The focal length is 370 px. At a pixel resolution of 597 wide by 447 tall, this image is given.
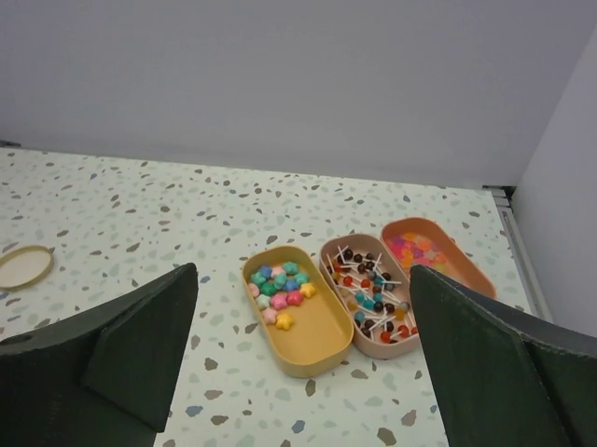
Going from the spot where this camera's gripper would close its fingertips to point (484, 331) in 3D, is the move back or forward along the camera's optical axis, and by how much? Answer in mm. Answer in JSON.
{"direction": "back", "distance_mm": 62}

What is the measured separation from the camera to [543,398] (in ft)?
0.22

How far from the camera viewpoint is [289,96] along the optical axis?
680 millimetres

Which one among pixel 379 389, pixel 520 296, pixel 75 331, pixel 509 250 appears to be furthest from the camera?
pixel 509 250

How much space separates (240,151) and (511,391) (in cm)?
75.4

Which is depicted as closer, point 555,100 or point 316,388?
point 316,388

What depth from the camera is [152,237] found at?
0.62 metres

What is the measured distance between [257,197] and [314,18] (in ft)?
1.05

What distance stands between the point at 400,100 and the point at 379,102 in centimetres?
3.8

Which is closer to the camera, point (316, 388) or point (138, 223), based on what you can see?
point (316, 388)

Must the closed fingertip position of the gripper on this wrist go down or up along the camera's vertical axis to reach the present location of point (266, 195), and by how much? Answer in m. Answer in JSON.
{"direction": "up", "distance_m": 0.084}

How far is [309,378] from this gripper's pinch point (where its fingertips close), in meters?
0.34

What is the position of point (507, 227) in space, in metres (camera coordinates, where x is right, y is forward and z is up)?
(0.368, 0.664, 0.003)

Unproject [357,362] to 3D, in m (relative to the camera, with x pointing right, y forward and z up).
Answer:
(0.065, 0.459, -0.168)

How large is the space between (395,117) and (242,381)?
20.34 inches

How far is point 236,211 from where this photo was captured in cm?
67.1

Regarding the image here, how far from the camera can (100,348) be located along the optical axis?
3.16 inches

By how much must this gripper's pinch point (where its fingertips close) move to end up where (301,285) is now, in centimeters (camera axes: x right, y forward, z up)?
(-0.5, 38.1, -6.3)

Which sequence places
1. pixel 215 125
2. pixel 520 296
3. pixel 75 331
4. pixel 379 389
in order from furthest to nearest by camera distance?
1. pixel 215 125
2. pixel 520 296
3. pixel 379 389
4. pixel 75 331

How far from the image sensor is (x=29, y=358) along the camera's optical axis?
0.196ft

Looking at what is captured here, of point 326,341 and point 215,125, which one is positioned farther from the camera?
point 215,125

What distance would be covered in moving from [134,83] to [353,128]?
17.13 inches

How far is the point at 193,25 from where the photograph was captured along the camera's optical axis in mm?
619

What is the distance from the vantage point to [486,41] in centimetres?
56.9

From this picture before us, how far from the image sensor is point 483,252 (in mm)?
595

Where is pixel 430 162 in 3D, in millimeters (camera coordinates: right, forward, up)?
(248, 730, 133)

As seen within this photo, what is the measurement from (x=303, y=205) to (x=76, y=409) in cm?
61.9
